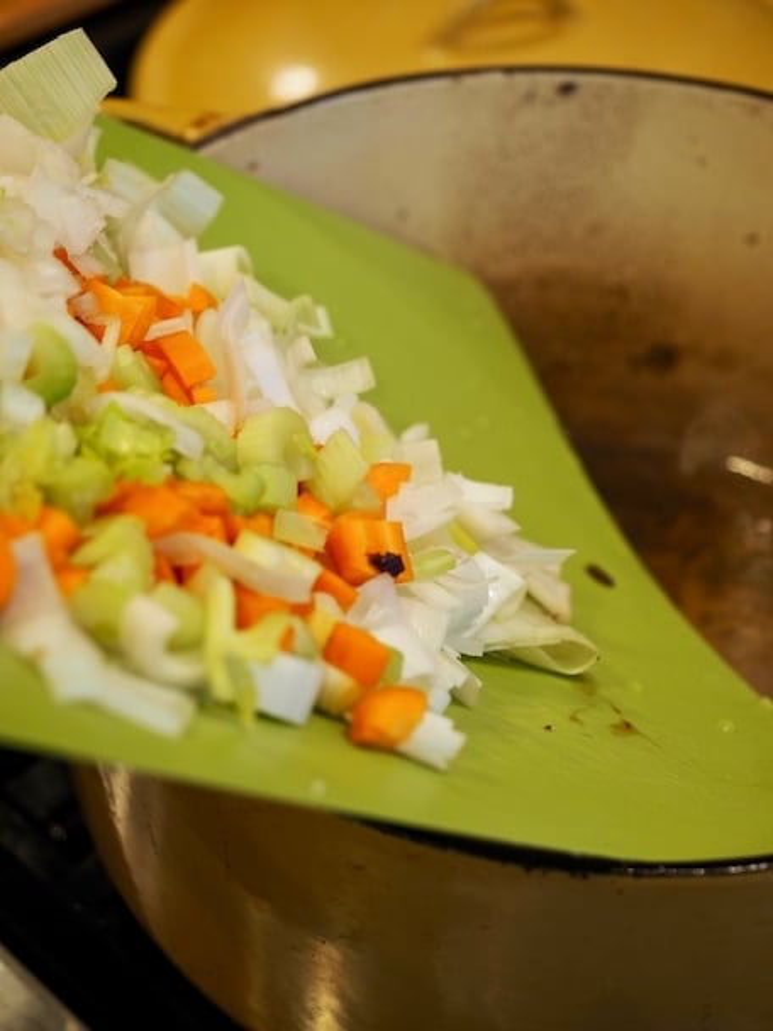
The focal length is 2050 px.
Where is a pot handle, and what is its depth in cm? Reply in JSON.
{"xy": [168, 119], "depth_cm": 66.9}
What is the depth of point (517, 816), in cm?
45.2
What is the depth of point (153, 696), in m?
0.41
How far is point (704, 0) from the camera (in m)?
0.82
